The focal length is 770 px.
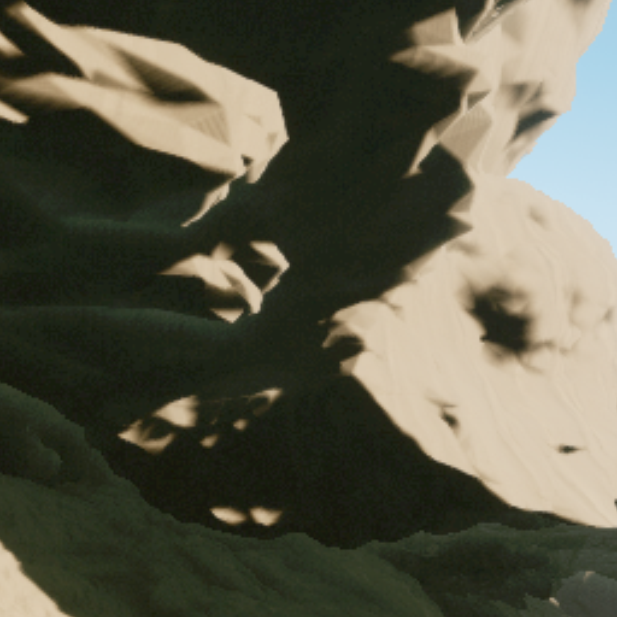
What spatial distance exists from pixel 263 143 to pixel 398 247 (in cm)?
779

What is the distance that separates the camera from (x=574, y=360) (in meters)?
25.5

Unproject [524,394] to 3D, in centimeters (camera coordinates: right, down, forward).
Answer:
(559, 197, 2343)

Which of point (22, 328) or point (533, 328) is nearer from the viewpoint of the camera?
point (22, 328)

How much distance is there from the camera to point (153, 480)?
19013mm

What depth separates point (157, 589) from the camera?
1921 centimetres

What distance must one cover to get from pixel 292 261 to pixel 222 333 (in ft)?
10.7

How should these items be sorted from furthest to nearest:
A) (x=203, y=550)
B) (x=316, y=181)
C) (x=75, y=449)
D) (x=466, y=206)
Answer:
(x=75, y=449) > (x=203, y=550) > (x=466, y=206) > (x=316, y=181)

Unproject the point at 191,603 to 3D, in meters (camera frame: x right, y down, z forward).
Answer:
(-2.86, 6.47, 19.47)

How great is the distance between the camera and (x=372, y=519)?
59.7 feet

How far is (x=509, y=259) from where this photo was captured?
2573cm

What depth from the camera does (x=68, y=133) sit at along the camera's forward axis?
1278 cm

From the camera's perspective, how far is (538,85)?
3472cm

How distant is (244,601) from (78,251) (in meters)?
9.56

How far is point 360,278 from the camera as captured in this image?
22057 millimetres

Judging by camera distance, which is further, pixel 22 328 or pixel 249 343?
pixel 249 343

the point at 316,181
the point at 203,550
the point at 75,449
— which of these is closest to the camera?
the point at 316,181

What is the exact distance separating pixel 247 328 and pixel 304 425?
4313mm

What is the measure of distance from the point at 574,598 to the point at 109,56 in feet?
255

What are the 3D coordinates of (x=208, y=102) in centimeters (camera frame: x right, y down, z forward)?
(-177, -369, 1338)

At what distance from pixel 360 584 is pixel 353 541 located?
7206mm

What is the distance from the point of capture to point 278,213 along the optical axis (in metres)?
19.7
